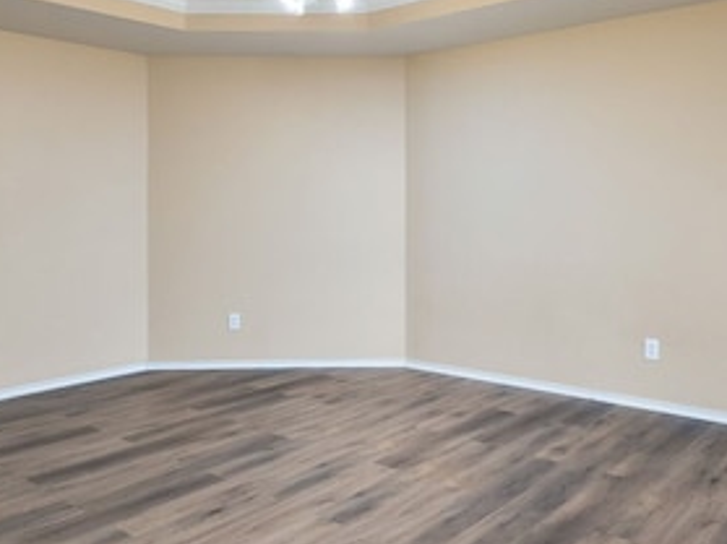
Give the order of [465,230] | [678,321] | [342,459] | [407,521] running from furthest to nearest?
[465,230], [678,321], [342,459], [407,521]

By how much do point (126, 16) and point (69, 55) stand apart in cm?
81

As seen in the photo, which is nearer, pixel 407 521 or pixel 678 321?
pixel 407 521

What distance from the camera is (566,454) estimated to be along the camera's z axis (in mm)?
3940

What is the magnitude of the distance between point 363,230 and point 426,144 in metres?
0.82

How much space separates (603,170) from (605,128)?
0.27 m

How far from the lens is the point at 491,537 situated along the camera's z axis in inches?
118

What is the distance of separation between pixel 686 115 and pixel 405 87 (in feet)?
6.78

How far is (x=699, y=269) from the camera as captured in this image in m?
4.49

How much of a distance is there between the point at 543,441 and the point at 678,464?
663 mm

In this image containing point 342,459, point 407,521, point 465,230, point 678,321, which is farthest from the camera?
point 465,230

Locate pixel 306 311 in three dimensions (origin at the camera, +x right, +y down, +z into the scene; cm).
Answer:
(-47, 29, 574)

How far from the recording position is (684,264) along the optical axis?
4.54m

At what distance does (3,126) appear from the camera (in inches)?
182

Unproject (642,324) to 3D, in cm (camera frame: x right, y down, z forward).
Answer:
(172, 30, 473)

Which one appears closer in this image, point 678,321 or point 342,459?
point 342,459

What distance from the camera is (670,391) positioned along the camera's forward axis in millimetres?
4661

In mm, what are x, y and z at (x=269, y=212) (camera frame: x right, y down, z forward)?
(-746, -482, 5621)

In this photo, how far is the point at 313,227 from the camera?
5.69 metres

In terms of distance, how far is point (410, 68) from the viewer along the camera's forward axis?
5598 mm

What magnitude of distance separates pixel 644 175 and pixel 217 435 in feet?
9.90

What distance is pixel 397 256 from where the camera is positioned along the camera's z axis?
577 centimetres

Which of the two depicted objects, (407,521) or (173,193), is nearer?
(407,521)
